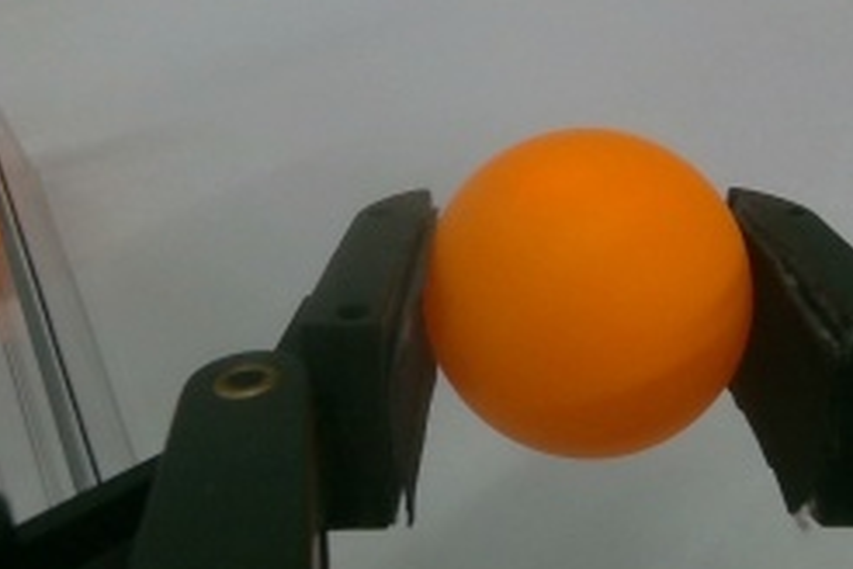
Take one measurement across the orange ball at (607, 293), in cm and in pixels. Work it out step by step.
Real span ≈ 3.6 cm
Edge pixels: (424, 293), (750, 293)
Apparent span = 750 − 424 = 326 px
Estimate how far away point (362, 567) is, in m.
0.17
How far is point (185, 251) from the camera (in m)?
0.20
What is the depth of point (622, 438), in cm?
7.9
